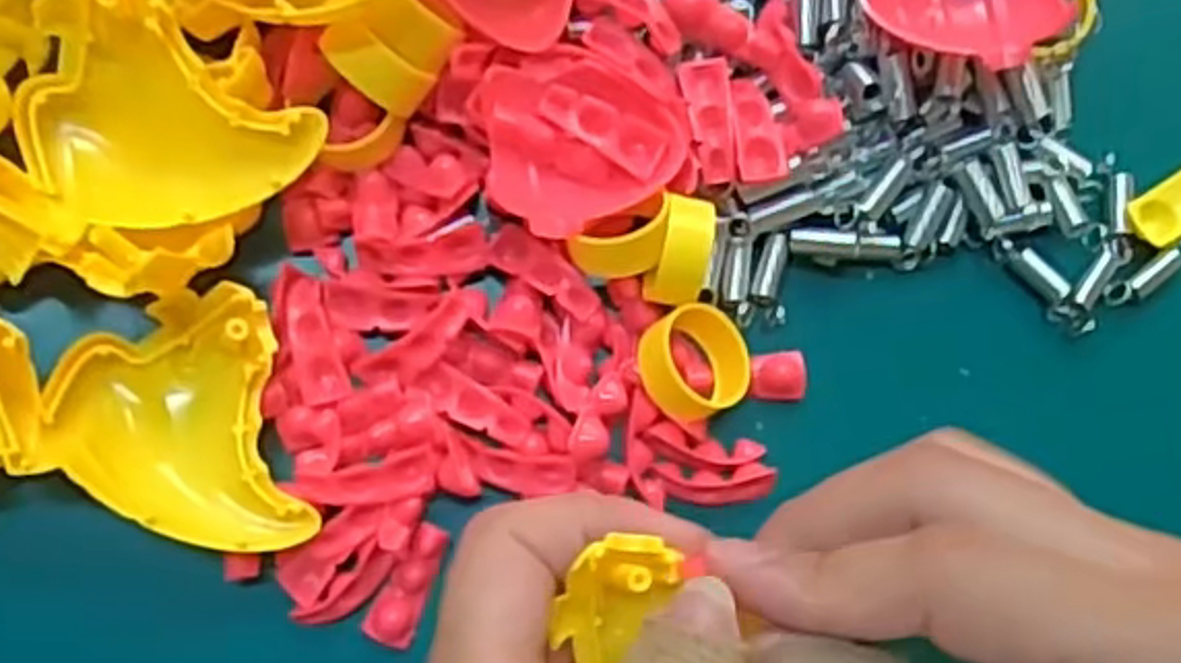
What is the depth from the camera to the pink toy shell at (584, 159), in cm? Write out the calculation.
Opposite edges: (485, 136), (690, 136)
Physical span across the line of sight ≈ 4.7 cm
Span in the image = 690 - 485 = 205 px
Focal length ≈ 1180 px
Distance from the camera = focal length × physical span / span in the image = 1180 × 4.7 / 205 = 27.1 cm
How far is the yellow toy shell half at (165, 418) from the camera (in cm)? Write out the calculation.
Opposite edges: (50, 375), (316, 533)
Physical span across the line of sight ≈ 6.8 cm
Span in the image = √((316 - 50)² + (533 - 375)²) = 309 px
Distance from the camera = focal length × physical span / span in the image = 1180 × 6.8 / 309 = 26.0 cm
